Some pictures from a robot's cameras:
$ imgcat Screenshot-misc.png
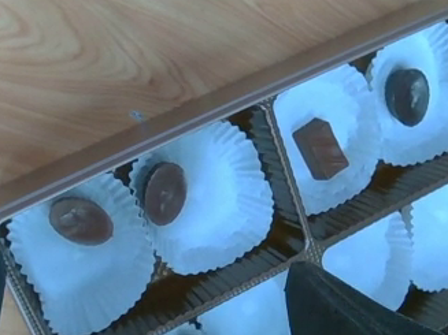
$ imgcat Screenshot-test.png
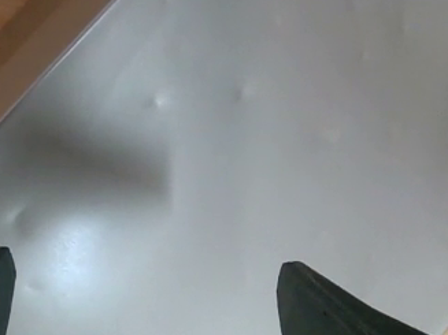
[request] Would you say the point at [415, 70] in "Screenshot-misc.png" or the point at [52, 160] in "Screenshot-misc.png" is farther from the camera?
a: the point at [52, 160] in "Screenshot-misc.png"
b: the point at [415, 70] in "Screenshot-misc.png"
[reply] b
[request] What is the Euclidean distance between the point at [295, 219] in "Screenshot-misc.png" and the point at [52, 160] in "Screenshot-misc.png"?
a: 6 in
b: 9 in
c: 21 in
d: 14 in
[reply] a
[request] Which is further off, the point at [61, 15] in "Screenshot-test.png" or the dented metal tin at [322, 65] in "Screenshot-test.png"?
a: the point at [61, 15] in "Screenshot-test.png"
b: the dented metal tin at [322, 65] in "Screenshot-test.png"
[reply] b
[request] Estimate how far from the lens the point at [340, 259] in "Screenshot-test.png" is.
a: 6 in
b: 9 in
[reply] b
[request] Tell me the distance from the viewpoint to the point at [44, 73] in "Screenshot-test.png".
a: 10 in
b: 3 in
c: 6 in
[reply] c
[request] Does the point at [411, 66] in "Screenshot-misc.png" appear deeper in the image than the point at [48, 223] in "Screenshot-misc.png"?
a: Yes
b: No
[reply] a
